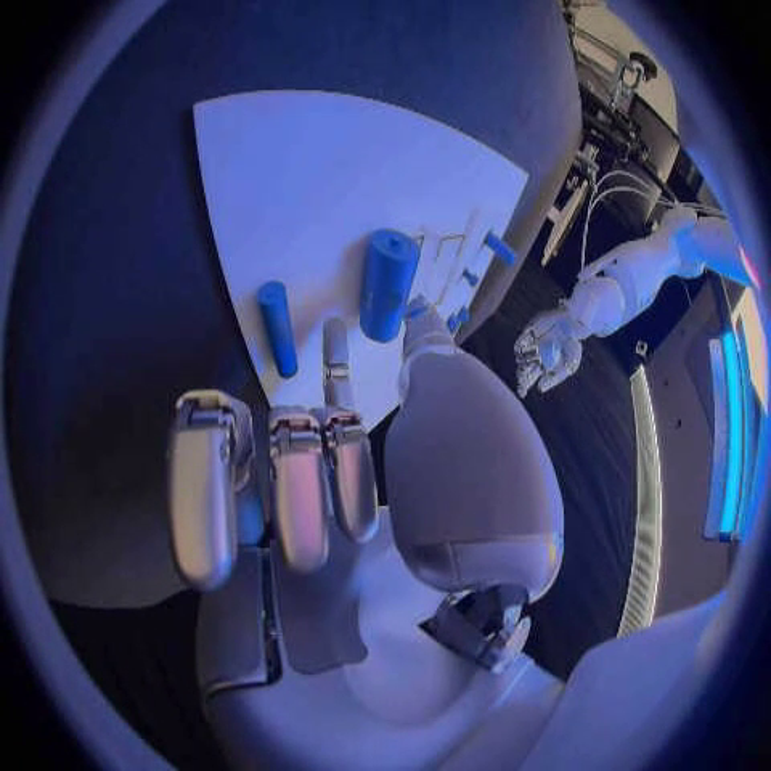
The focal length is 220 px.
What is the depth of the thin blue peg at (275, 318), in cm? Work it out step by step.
True size ≈ 4.9 cm
Edge pixels: (269, 281), (285, 378)
Size in pixels = √((285 - 269)² + (378 - 281)²) = 98 px
Distance from the camera = focal length · true size / size in pixels = 220 · 4.9 / 98 = 11.0 cm
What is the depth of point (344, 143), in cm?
7.7
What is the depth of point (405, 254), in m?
0.113
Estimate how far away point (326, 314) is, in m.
0.143
